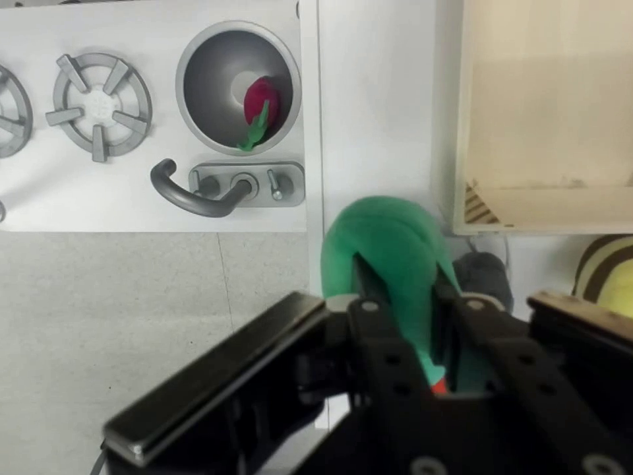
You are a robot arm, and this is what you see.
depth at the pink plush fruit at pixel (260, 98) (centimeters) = 61.9
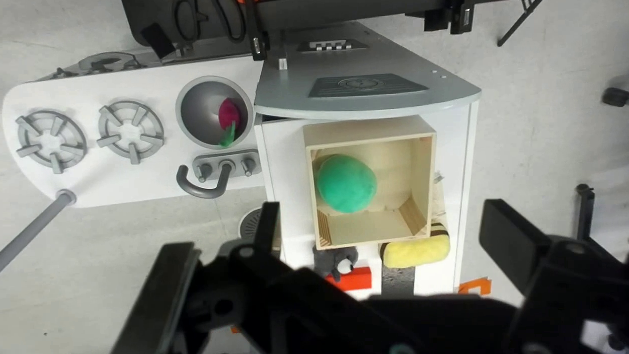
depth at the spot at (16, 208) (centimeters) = 136.4
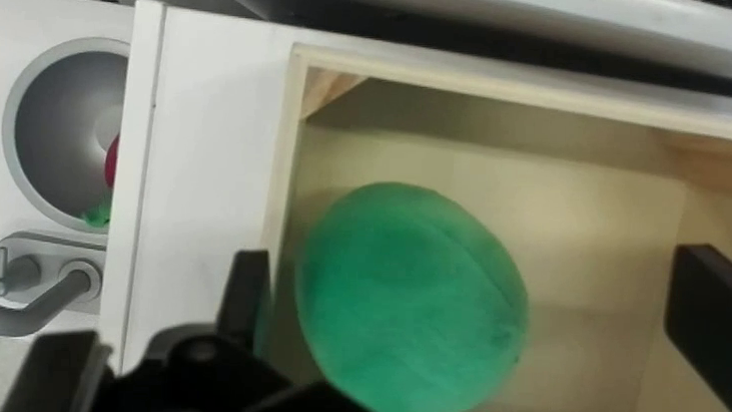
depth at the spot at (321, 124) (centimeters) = 23.5
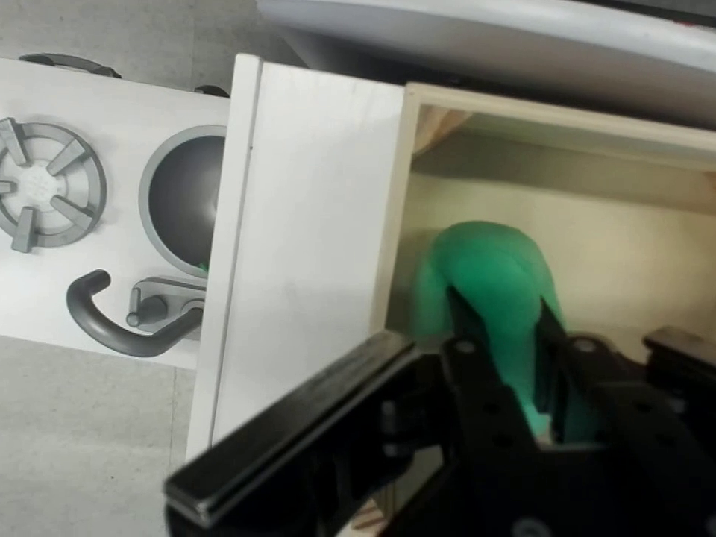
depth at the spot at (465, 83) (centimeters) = 22.7
